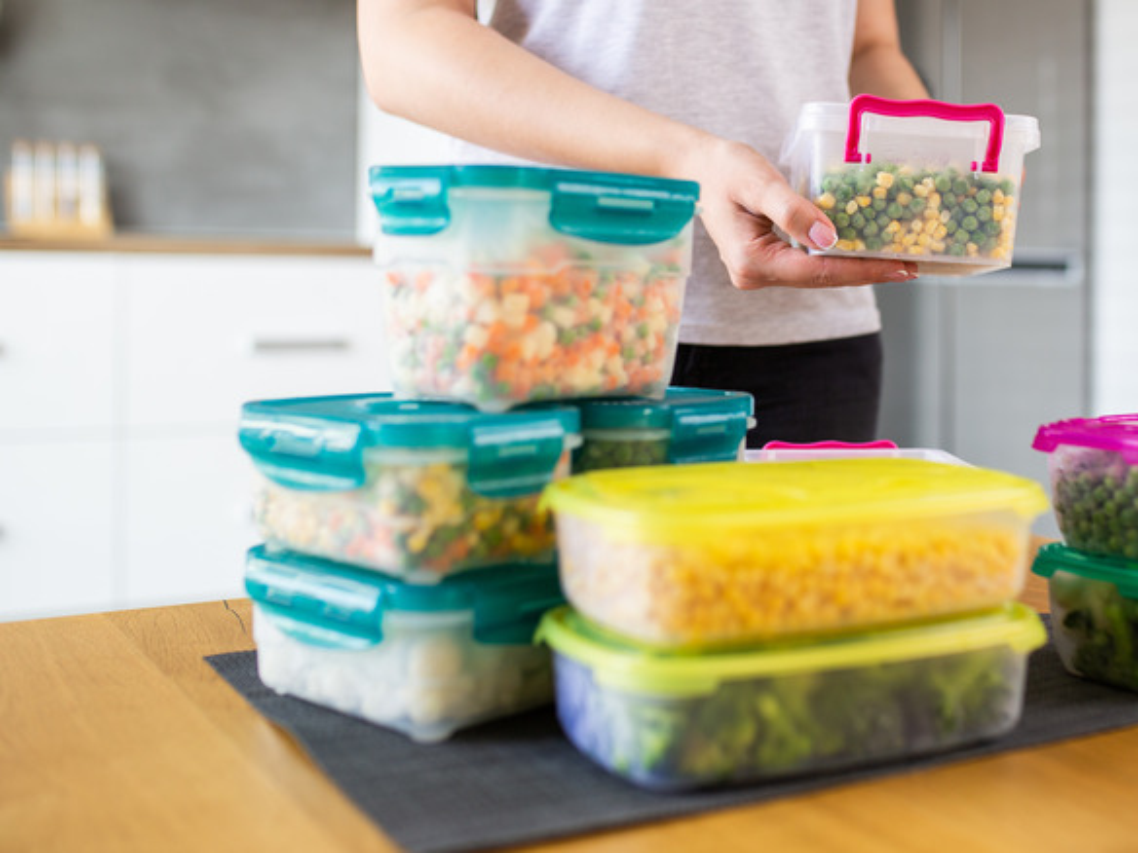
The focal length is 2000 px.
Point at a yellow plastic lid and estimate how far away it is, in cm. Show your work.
Location: (790, 493)
Edge pixels: (544, 497), (1043, 489)
Size in the image = √((1043 - 544)² + (497 - 489)²) = 499 px
True size ≈ 21.4 cm
Depth = focal length × true size / size in the image = 2000 × 21.4 / 499 = 85.8 cm
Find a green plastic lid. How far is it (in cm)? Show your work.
Location: (780, 659)
Edge pixels: (542, 639), (1045, 635)
Size in the image = √((1045 - 542)² + (639 - 635)²) = 503 px
True size ≈ 21.1 cm
Depth = focal length × true size / size in the image = 2000 × 21.1 / 503 = 83.9 cm
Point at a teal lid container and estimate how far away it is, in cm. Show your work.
Location: (406, 480)
Edge pixels: (254, 464), (566, 476)
Size in the image = √((566 - 254)² + (476 - 464)²) = 312 px
True size ≈ 14.1 cm
Depth = focal length × true size / size in the image = 2000 × 14.1 / 312 = 90.4 cm
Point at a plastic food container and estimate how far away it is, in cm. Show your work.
Location: (786, 698)
Edge pixels: (560, 713), (1024, 682)
Size in the image = √((1024 - 560)² + (713 - 682)²) = 465 px
True size ≈ 19.6 cm
Depth = focal length × true size / size in the image = 2000 × 19.6 / 465 = 84.3 cm
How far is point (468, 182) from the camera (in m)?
0.933
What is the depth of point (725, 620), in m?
0.818
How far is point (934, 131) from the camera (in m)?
1.170
